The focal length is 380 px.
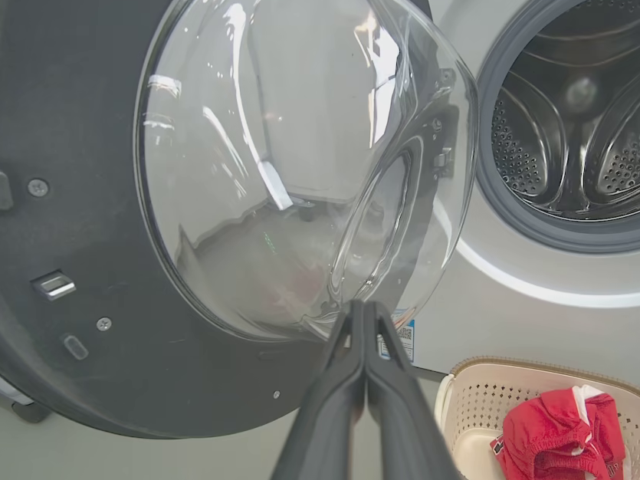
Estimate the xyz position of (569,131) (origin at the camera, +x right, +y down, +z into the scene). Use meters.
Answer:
(0.319, -0.140, 0.457)

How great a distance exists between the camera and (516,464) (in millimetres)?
448

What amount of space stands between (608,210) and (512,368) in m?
0.26

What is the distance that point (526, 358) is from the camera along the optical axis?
20.63 inches

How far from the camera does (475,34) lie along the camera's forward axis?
44.0 cm

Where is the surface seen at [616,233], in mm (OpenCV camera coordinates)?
(396, -10, 460)

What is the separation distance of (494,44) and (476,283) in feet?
1.08

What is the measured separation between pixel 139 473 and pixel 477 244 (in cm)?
55.2

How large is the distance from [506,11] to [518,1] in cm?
1.5

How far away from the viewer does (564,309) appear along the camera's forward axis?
522 millimetres

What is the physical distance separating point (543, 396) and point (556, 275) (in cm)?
17.4

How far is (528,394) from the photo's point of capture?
51.7cm

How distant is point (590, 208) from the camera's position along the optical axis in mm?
468

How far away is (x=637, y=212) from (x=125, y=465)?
735 millimetres

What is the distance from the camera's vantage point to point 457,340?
1.830 ft

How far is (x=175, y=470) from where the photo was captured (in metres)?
0.48

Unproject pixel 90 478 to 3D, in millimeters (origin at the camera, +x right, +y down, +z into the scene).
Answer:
(-287, 298, 463)

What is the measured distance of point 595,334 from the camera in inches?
20.42
